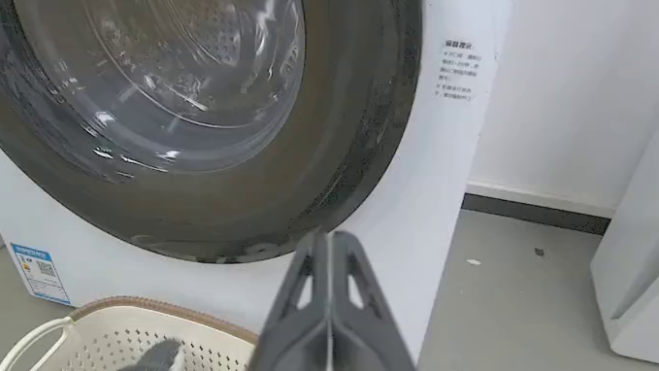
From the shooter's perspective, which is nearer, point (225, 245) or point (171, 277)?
point (225, 245)

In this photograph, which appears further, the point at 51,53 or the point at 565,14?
the point at 565,14

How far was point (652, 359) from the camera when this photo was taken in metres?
0.708

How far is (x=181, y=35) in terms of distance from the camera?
492mm

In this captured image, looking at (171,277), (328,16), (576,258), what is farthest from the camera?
(576,258)

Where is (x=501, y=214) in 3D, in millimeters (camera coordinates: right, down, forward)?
(363, 61, 1014)

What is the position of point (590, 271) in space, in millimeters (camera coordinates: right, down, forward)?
(491, 162, 893)

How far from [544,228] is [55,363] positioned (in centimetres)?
91.3

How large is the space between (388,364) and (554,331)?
0.818m

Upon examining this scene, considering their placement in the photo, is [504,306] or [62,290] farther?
[504,306]

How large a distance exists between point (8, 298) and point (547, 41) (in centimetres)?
100.6

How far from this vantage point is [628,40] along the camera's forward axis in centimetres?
79.3

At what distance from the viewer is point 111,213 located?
53.1cm

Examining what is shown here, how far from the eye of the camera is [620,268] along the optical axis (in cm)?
74.3

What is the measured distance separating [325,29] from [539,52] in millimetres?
597

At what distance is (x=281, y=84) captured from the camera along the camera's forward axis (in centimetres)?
48.2

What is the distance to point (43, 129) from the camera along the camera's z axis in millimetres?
513

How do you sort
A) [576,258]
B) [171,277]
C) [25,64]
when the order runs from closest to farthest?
1. [25,64]
2. [171,277]
3. [576,258]

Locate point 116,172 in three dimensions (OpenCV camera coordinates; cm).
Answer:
(-23.3, -1.4, 52.1)

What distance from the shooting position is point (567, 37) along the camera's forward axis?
0.816 metres

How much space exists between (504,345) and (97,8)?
0.720 metres

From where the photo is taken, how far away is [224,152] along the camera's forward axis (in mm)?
507

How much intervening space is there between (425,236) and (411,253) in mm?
28
